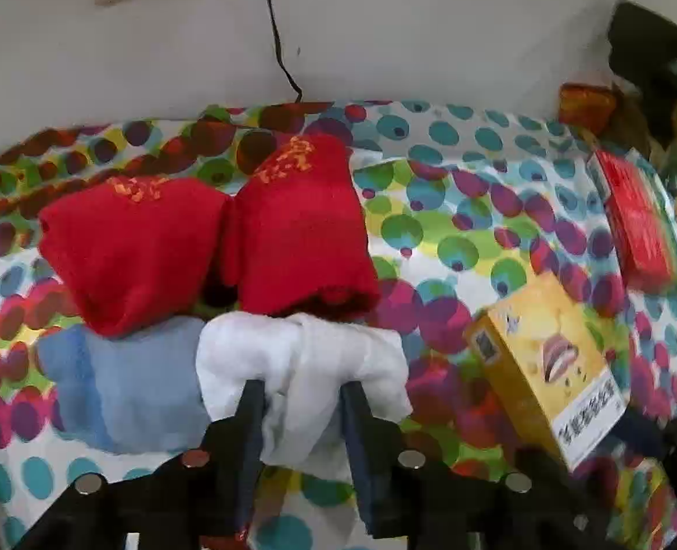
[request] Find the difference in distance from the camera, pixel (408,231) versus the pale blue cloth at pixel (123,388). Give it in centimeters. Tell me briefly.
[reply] Approximately 9.0 cm.
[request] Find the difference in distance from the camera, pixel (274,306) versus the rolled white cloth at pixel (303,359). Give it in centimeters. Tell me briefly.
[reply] Approximately 2.4 cm.
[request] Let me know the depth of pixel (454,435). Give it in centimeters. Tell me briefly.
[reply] Looks like 14.7 cm.
